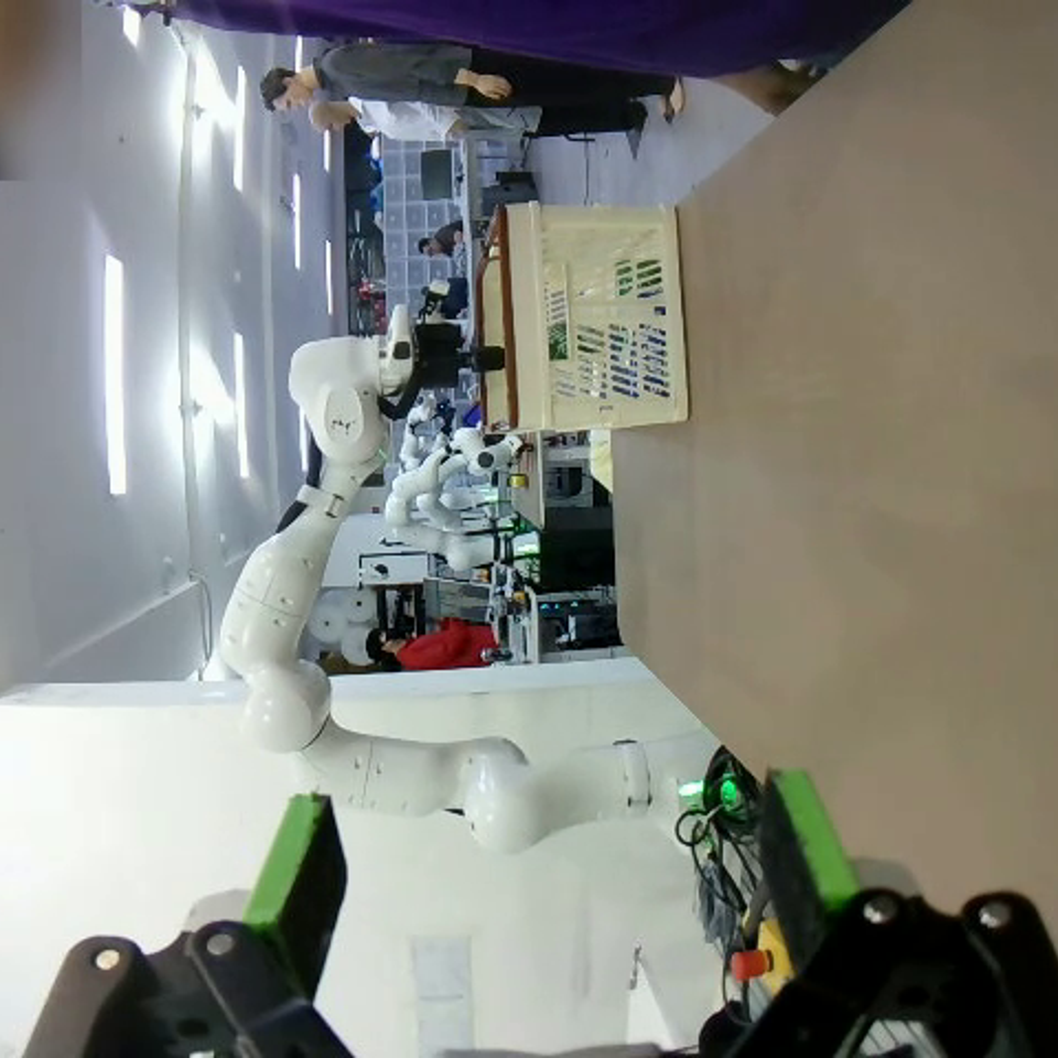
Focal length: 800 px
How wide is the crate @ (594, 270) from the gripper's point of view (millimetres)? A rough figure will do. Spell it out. one hundred eighty-two millimetres
